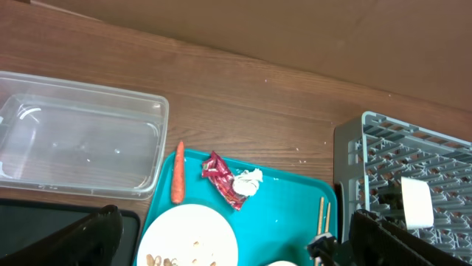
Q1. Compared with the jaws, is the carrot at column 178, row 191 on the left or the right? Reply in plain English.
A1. Horizontally, the carrot at column 178, row 191 is offset from the gripper to the left.

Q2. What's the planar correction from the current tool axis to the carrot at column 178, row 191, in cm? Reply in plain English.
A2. In the gripper frame, pointing the fingers straight at the carrot at column 178, row 191 calls for a shift of 11.8 cm to the left and 24.1 cm down.

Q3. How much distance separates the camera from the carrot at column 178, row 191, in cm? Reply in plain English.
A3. The distance between the lens and the carrot at column 178, row 191 is 47.9 cm.

